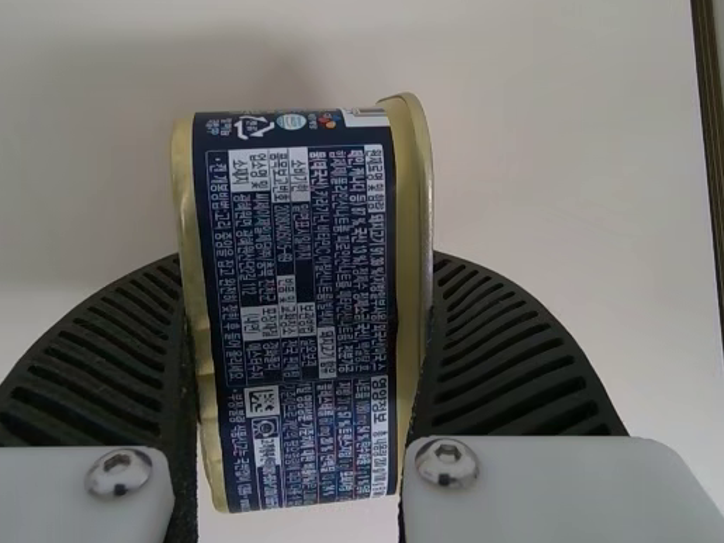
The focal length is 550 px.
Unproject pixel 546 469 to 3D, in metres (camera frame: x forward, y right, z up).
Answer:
(0.063, 0.021, -0.022)

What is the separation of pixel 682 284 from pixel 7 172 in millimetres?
248

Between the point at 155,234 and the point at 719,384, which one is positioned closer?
the point at 155,234

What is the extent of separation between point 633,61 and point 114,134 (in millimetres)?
191

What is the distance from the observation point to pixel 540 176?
20.5 cm

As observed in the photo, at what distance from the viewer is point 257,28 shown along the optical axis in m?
0.17

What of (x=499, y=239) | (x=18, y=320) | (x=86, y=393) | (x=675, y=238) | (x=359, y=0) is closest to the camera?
(x=86, y=393)

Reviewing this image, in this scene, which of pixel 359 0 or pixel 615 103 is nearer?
pixel 359 0

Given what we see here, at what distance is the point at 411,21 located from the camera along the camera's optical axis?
187 millimetres

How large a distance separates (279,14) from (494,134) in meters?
0.08

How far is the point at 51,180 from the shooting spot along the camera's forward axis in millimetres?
159

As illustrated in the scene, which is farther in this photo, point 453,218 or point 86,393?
point 453,218

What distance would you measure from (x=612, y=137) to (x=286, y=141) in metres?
0.16

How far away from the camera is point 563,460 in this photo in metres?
0.06

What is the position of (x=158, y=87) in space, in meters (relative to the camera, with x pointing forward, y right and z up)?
(0.165, -0.062, 0.056)

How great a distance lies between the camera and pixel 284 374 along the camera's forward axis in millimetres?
104

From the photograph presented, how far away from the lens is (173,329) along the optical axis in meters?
0.10

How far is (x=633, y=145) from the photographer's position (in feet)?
0.71

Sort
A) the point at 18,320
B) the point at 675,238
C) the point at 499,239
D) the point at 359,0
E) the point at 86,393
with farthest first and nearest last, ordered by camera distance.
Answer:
the point at 675,238, the point at 499,239, the point at 359,0, the point at 18,320, the point at 86,393

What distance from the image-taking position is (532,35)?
0.658 ft

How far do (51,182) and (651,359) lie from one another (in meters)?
0.23

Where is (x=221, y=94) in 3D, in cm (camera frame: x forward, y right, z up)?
(17.0, -4.4, 5.5)

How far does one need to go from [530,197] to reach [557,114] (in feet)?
0.11
